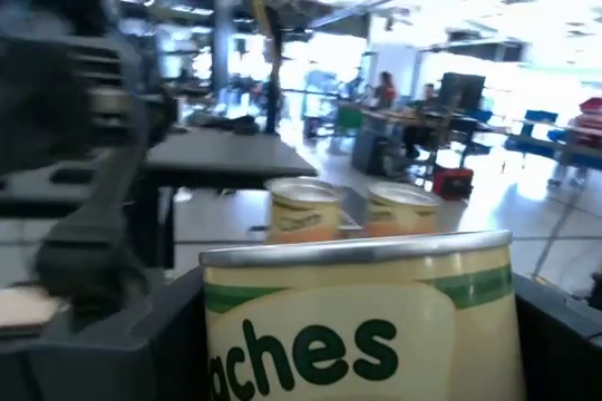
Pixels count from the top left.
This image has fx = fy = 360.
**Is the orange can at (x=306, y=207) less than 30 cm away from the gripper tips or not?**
yes

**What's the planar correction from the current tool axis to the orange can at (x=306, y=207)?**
1.8 cm left, 5.0 cm down

